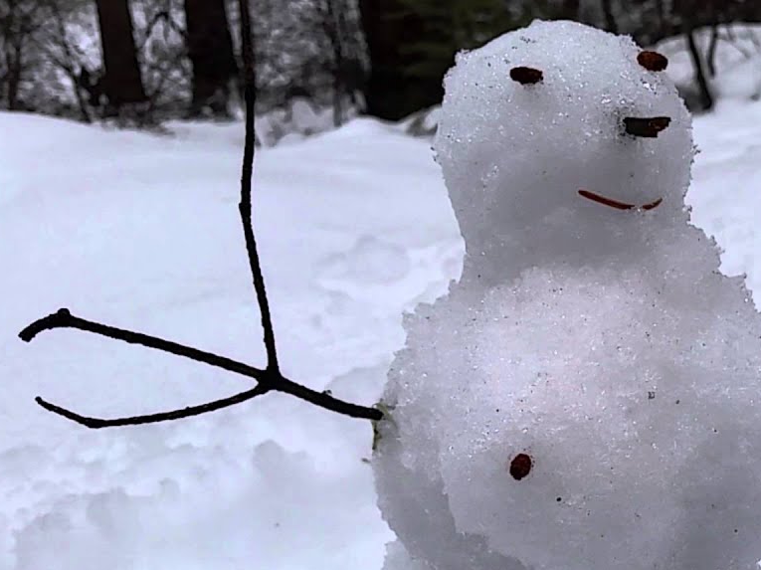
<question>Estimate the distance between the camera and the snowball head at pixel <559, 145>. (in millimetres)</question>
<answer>689</answer>
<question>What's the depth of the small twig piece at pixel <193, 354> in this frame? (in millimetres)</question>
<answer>658</answer>
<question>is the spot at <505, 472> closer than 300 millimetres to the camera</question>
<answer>No</answer>
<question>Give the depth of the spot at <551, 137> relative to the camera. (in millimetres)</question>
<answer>688</answer>
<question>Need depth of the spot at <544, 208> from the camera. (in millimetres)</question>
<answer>706</answer>
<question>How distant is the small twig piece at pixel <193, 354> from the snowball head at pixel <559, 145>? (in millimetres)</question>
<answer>213</answer>
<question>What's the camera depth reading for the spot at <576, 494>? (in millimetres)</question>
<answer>646</answer>
